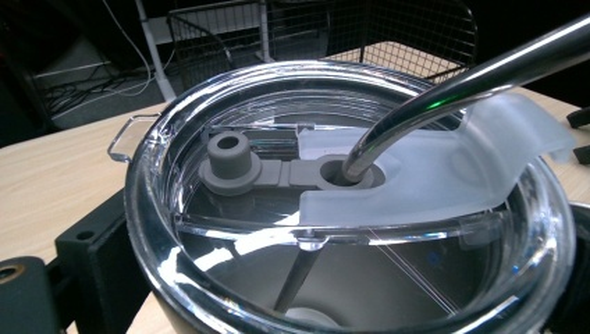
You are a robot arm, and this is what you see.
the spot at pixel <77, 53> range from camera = 198 cm.
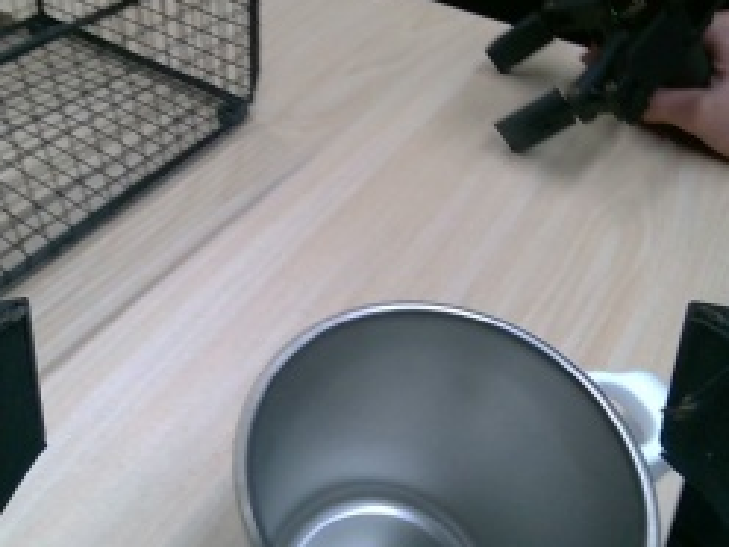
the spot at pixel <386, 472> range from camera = 21 cm.
